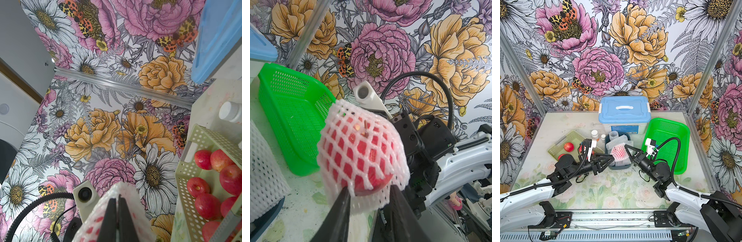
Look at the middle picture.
| pixel x=359, y=181 camera range | 8.4 centimetres |
| pixel x=338, y=181 range from camera | 8.7 centimetres |
| dist pixel x=359, y=181 to pixel x=318, y=117 | 52.8 centimetres |
| camera depth of pixel x=454, y=140 | 24.8 centimetres |
| true distance pixel x=338, y=181 to pixel x=393, y=92 | 61.9 centimetres |
